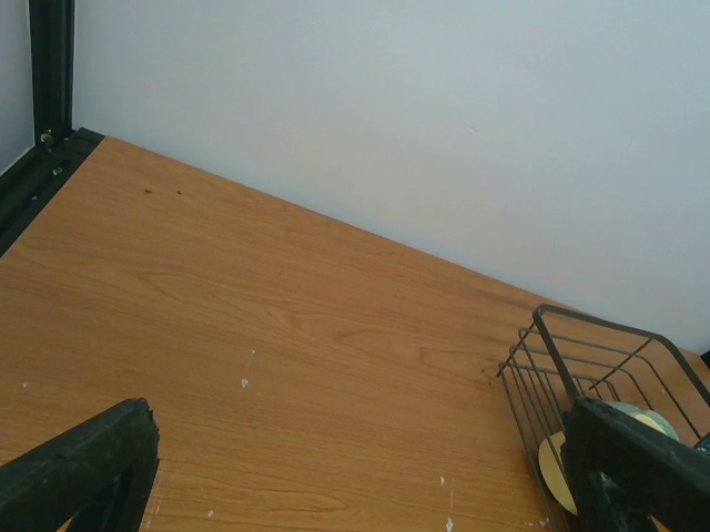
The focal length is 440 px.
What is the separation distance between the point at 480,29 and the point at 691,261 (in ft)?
1.755

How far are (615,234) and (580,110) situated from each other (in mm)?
230

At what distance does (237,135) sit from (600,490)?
21.25 inches

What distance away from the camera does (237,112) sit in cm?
52.2

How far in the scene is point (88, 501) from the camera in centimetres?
7.4

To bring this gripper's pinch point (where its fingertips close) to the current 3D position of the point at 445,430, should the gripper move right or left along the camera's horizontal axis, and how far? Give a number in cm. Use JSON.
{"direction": "right", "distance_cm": 9.6}

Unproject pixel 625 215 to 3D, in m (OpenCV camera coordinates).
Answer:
(0.404, -0.077, 0.634)

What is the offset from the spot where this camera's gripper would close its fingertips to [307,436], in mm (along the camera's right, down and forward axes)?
(-40, 113, 284)

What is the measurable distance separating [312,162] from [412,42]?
18.7 centimetres

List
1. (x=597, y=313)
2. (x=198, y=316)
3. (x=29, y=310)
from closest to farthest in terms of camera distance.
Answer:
1. (x=29, y=310)
2. (x=198, y=316)
3. (x=597, y=313)

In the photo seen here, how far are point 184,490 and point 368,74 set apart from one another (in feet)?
1.463

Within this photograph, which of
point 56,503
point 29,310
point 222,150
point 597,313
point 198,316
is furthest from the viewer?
point 597,313

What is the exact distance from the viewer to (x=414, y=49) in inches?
18.75

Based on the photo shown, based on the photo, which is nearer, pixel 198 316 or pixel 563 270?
pixel 198 316

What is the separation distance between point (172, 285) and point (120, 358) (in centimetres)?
9.2

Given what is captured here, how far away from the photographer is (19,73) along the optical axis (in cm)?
45.0

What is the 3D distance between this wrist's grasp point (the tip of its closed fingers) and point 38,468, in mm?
57

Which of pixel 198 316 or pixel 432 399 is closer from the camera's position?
pixel 198 316

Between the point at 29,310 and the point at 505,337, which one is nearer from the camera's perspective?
the point at 29,310

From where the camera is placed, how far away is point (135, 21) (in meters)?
0.456

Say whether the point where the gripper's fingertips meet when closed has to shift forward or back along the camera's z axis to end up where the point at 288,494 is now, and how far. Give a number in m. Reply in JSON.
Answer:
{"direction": "forward", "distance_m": 0.243}

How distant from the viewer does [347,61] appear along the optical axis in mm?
484

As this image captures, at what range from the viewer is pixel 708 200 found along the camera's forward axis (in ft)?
2.027

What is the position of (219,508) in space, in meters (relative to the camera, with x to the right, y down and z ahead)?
(-0.095, 0.174, 0.310)

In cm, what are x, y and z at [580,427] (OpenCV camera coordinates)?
(4.6, 3.2, 8.7)

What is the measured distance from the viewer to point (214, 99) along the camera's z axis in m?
0.512

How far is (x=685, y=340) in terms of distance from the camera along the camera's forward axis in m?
0.843
